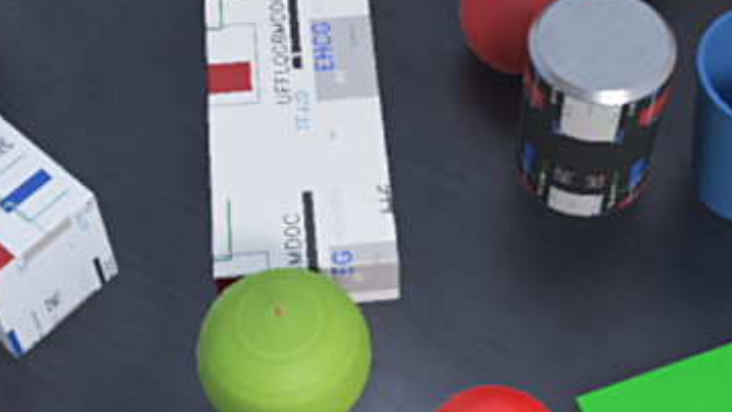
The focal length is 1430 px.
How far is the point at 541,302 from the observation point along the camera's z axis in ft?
2.46

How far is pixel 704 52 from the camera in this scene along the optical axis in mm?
716

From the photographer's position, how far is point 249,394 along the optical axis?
66.0 cm

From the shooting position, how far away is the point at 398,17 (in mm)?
858

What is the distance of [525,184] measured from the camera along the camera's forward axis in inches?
30.90

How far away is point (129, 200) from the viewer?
791mm

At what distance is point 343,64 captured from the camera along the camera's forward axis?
0.79m

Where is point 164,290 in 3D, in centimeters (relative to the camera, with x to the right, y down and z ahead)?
(-10.6, 4.4, 76.0)

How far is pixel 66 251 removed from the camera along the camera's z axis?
71.5 cm

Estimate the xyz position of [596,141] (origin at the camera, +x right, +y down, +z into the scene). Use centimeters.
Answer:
(11.6, -3.2, 71.6)

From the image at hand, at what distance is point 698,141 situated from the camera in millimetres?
747
